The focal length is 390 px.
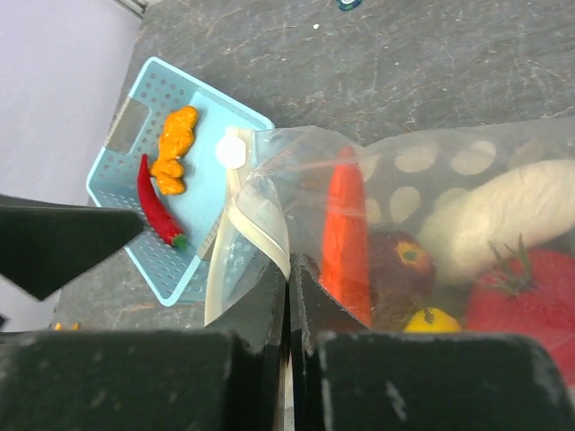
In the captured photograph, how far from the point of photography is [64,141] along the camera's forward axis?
0.76 meters

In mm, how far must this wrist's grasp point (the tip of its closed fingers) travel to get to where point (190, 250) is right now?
377

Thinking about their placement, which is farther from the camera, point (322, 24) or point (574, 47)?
point (322, 24)

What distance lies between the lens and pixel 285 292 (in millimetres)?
106

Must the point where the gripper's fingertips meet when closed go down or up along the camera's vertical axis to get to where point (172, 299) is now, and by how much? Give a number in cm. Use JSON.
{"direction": "down", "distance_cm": 6.3}

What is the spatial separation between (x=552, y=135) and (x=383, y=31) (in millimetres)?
205

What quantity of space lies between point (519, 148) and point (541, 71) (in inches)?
2.61

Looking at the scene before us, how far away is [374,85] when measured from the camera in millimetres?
397

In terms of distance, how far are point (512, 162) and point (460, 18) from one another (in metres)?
0.15

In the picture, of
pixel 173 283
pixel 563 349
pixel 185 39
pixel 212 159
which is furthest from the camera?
pixel 185 39

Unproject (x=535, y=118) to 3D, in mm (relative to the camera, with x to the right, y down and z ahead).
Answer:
(193, -76, 297)

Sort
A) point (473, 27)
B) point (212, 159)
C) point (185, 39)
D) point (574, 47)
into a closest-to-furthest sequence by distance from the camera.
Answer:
1. point (574, 47)
2. point (473, 27)
3. point (212, 159)
4. point (185, 39)

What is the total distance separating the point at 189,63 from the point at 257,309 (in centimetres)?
62.0

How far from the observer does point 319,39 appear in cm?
46.1

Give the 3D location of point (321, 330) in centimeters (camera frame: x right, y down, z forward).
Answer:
(0.7, 2.3, 7.7)

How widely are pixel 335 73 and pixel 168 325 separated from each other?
0.37 m

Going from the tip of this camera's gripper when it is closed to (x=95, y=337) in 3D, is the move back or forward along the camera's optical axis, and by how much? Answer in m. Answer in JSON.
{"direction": "back", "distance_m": 0.115}

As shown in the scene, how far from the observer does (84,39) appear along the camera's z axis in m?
0.77

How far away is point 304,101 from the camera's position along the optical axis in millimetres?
452

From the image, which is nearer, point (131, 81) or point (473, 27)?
point (473, 27)

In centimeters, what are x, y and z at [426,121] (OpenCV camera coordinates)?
(12.7, -8.6, 35.2)

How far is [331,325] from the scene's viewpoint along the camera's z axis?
81mm

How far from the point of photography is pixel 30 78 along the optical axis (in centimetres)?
70.9

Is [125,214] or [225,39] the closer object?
[125,214]

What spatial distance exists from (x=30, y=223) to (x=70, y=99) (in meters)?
0.69

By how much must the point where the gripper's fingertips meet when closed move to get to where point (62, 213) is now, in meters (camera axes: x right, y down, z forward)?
(-0.114, -0.018, 0.046)

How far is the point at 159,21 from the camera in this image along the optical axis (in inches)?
28.82
